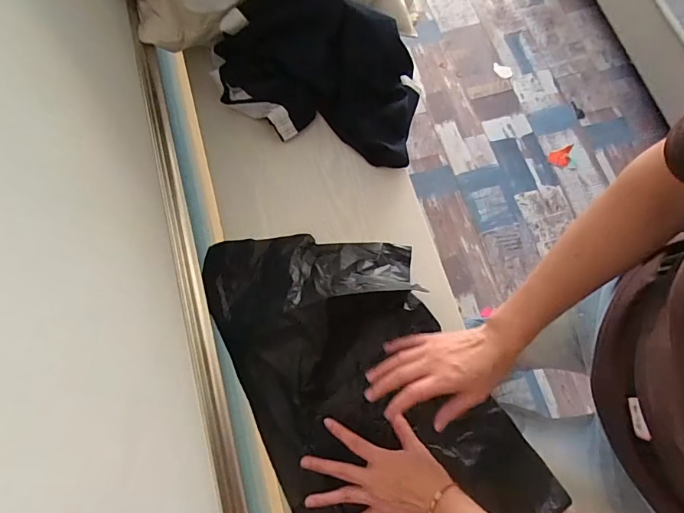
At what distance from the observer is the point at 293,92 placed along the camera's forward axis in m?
0.631

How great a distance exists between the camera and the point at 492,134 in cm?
145.2

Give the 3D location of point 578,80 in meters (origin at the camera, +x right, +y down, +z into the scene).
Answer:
(0.830, -0.618, 1.479)

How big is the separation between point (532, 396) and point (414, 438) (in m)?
0.847

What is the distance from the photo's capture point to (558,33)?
61.91 inches

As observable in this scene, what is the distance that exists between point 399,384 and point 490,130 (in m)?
1.205

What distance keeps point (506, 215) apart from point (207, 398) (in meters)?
1.155

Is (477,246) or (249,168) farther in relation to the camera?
(477,246)

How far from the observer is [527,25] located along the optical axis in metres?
1.574

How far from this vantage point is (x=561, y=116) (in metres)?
1.442

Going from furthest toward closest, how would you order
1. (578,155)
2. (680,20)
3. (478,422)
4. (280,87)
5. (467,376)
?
(578,155)
(680,20)
(280,87)
(478,422)
(467,376)

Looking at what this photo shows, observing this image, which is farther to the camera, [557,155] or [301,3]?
[557,155]

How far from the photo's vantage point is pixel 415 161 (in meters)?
1.406

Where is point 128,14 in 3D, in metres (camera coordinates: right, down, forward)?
(-0.270, -0.307, 0.551)

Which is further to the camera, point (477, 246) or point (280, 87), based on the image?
point (477, 246)

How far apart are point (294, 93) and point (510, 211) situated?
97.7 centimetres

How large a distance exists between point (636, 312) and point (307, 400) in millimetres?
385

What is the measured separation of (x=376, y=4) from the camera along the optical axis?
64.0 centimetres

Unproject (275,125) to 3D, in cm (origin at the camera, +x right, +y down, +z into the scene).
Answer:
(-9.6, -19.3, 63.3)

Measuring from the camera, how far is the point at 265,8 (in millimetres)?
569

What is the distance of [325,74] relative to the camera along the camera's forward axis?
2.001ft

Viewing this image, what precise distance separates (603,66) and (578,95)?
0.181m

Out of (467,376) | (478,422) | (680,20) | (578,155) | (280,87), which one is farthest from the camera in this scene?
(578,155)
